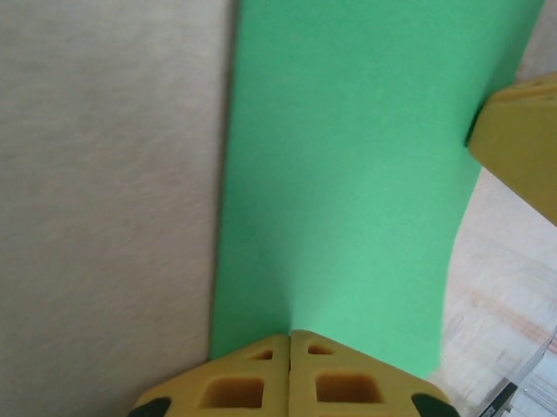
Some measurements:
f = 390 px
Between the surface at (334, 178) and the surface at (93, 58), how far is it?
Options: 2 centimetres | 5 centimetres
-> 5 centimetres
Distance between the surface at (478, 80) and the surface at (216, 368) please
Options: 24 centimetres | 9 centimetres | 15 centimetres
-> 9 centimetres
camera to the surface at (482, 232) distance pls
Options: 16 centimetres | 8 centimetres
-> 16 centimetres
I want to know how far the surface at (216, 368) is from the camera.
Options: 5 centimetres | 7 centimetres
-> 7 centimetres
Camera distance of the surface at (514, 154)?
Options: 25 centimetres | 16 centimetres | 38 centimetres | 10 centimetres
-> 10 centimetres
